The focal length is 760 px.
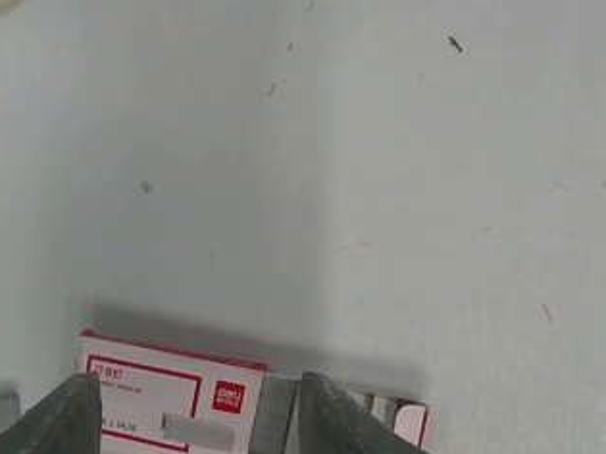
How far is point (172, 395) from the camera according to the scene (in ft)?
0.818

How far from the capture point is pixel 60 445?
4.03 inches

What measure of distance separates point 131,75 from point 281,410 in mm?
133

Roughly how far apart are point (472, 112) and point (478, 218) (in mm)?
35

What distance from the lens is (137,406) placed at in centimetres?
25.0

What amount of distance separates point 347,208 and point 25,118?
12.7cm

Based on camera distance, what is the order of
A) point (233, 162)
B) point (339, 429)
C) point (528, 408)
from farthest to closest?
point (233, 162)
point (528, 408)
point (339, 429)

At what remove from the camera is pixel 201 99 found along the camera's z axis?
273mm

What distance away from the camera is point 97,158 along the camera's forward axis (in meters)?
0.276

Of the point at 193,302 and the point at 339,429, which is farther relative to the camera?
the point at 193,302

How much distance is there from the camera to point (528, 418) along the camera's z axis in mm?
246

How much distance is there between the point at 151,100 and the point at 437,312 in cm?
12.6

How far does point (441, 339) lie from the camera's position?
0.829 feet

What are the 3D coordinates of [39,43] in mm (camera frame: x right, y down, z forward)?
(-101, -70, 285)

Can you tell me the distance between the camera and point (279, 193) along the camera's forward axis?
266mm

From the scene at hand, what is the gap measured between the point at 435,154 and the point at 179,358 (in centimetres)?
10.9

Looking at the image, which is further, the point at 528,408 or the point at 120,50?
the point at 120,50

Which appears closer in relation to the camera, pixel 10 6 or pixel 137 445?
pixel 137 445

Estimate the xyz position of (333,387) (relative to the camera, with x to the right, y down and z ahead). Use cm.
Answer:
(0.5, 2.9, 13.5)

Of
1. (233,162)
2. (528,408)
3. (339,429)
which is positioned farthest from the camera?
(233,162)

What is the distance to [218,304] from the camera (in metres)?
0.263

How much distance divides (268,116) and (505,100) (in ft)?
0.256

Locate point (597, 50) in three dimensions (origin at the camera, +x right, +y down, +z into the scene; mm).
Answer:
(92, -55, 259)
